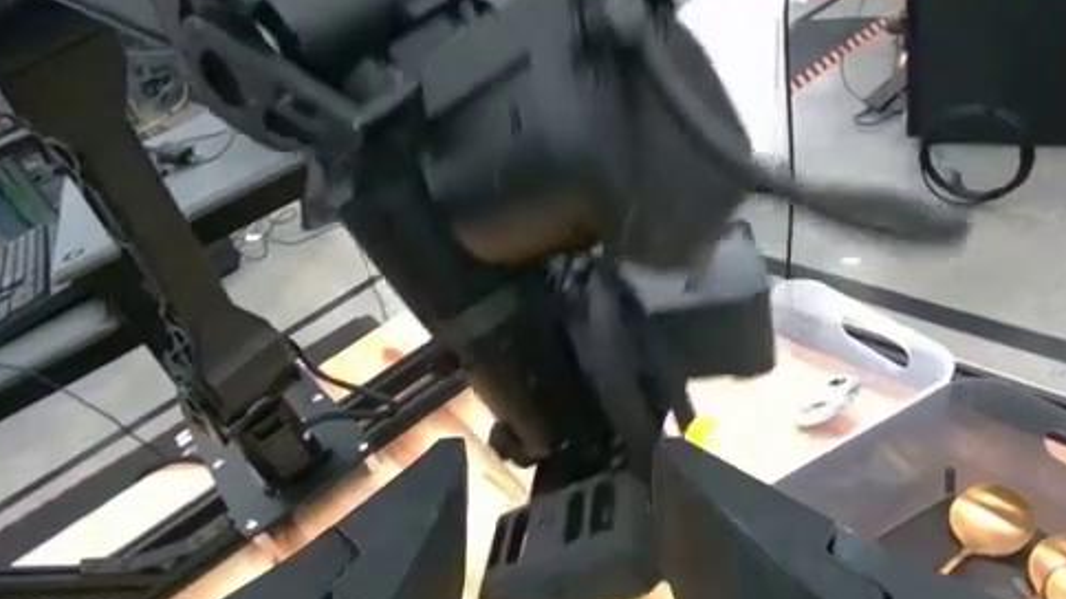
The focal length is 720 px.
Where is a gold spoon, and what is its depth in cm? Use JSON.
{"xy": [990, 512], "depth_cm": 38.3}
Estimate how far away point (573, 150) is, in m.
0.160
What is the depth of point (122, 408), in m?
2.591
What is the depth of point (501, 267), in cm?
22.6
